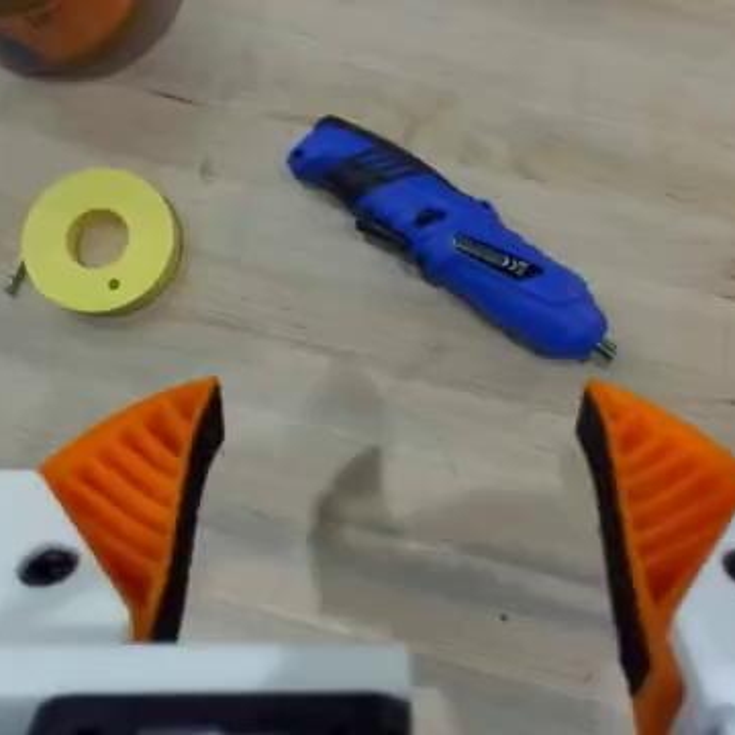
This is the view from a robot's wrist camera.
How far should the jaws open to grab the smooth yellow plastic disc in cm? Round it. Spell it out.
nine centimetres
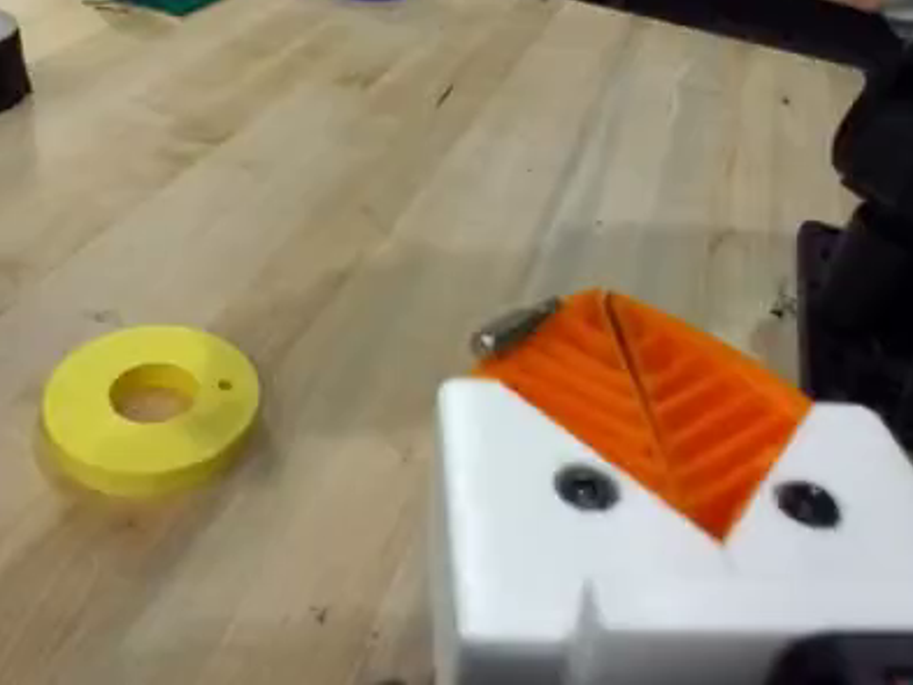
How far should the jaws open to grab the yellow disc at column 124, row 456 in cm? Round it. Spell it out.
nine centimetres
